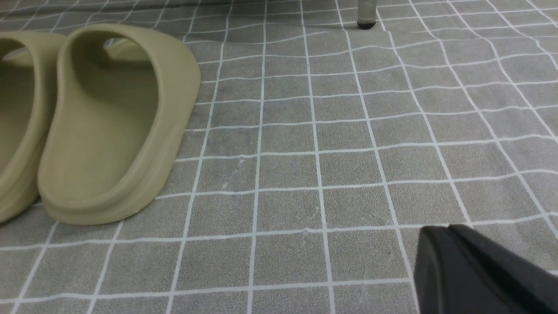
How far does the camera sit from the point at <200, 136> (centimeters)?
approx. 31.2 cm
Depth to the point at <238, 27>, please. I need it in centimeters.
approx. 44.9 cm
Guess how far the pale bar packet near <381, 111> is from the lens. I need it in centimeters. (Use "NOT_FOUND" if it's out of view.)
NOT_FOUND
